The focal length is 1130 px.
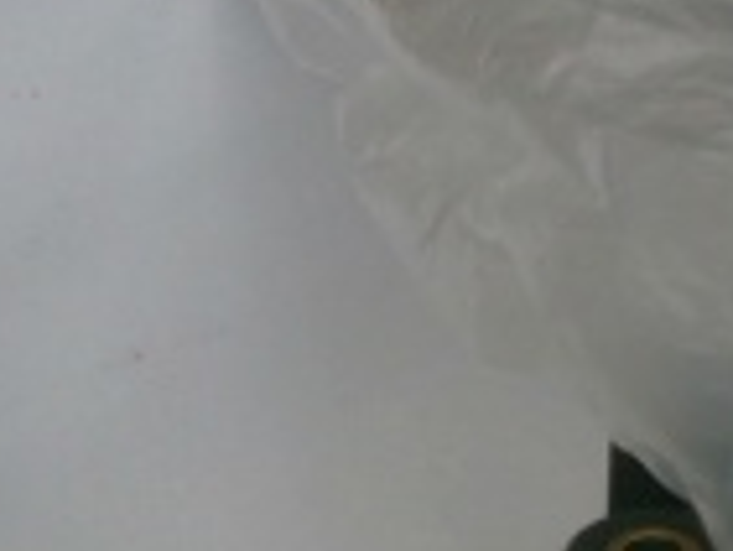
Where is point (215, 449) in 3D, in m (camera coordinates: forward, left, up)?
(0.249, 0.030, -0.036)

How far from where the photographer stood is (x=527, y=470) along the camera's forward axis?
24.3 cm

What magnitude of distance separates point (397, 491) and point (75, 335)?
0.258 ft

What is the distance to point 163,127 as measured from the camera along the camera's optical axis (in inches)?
11.86

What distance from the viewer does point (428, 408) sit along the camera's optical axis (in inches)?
9.95

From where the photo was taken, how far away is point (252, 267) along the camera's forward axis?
0.28 m

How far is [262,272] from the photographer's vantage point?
0.28 metres

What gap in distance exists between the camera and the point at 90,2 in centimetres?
32.7

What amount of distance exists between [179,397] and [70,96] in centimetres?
9.3

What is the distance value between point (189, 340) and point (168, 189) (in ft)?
0.14

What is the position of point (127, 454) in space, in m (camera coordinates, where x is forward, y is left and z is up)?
(0.249, 0.047, -0.037)

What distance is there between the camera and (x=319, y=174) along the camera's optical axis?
29.2 centimetres

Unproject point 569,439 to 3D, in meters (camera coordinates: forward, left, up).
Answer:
(0.247, -0.045, -0.036)

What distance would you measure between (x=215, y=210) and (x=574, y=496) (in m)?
0.11

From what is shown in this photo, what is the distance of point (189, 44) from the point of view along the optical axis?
0.32 m

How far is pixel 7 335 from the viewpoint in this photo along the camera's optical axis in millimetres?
266
